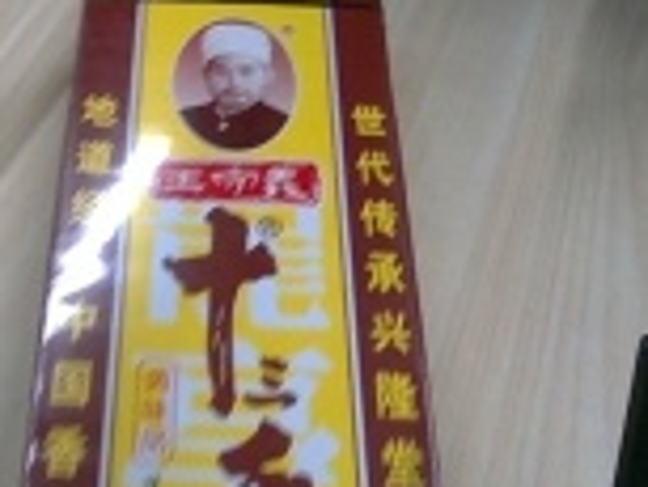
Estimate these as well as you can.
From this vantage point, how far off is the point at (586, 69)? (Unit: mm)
222
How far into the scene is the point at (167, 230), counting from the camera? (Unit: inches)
5.8
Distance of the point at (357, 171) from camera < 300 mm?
yes
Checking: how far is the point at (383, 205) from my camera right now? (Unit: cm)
15.7
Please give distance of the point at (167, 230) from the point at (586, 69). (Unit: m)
0.117
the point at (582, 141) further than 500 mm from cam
no
